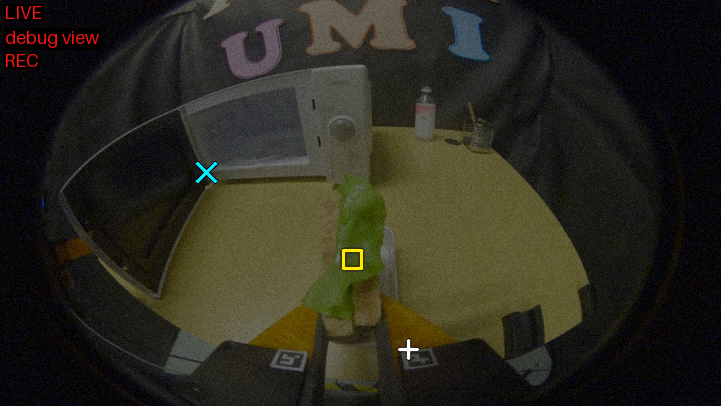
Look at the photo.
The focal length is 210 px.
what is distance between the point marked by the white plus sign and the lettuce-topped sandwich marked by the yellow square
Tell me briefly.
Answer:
Estimated: 0.065 meters.
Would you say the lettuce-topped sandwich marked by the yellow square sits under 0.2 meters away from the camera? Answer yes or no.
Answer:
Yes
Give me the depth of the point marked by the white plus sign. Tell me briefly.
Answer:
Estimated at 0.068 meters.
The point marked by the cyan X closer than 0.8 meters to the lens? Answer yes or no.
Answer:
Yes
